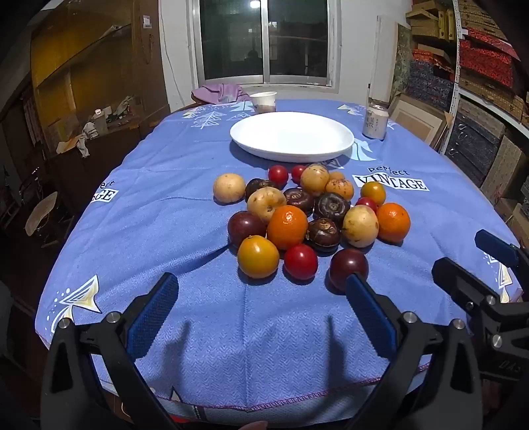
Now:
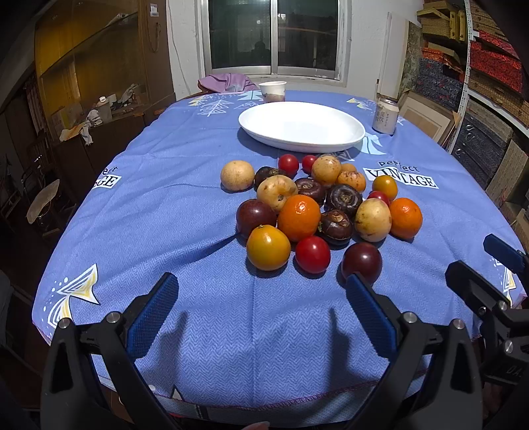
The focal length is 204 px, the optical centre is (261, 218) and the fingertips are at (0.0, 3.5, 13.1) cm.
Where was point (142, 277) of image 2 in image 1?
[141, 286]
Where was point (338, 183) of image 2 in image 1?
[326, 191]
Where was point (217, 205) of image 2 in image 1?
[210, 217]
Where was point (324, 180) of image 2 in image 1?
[313, 190]
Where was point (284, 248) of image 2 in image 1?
[272, 256]
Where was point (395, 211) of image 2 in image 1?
[382, 216]
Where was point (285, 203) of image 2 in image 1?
[273, 214]
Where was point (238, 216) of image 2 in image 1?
[230, 228]
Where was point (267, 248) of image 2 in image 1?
[256, 257]
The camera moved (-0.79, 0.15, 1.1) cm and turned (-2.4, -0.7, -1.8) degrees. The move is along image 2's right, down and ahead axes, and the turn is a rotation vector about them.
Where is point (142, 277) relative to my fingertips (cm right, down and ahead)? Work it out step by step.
Match in image 1: (141, 286)
Lens distortion: too large to triangulate
Estimated depth ≈ 15.4 cm
Right of the camera ≈ -10.7 cm
Down from the camera ≈ 5.3 cm
Offset = (right, down, depth) - fingertips = (-10.7, 5.3, 15.4) - (0.0, 3.5, 13.1) = (-10.7, 1.8, 2.3) cm
Between the fingers? no
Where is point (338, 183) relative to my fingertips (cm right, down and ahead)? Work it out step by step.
Match in image 1: (326, 191)
Lens distortion: small
Corrected for the turn = (326, 191) rotated by (2.4, 0.7, 1.8) degrees = (330, 184)
Disparity in x = 330 - 338 = -8 px, too small to triangulate
Estimated depth ≈ 24.0 cm
Right of the camera ≈ 9.6 cm
Down from the camera ≈ -4.4 cm
Offset = (right, down, depth) - fingertips = (9.6, -4.4, 24.0) - (0.0, 3.5, 13.1) = (9.6, -7.9, 10.9) cm
Between the fingers? no
